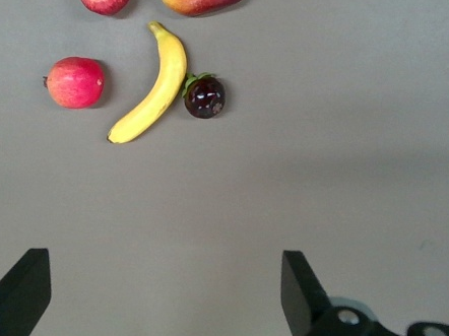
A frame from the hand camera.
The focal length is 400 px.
If the gripper were lined up over the banana but meant to reach the red fruit at 75,79, which way should it shift in the image, left or right? left
Which side of the banana would I tap, right or left as seen in the image, to move it closer to the red fruit at 75,79? right
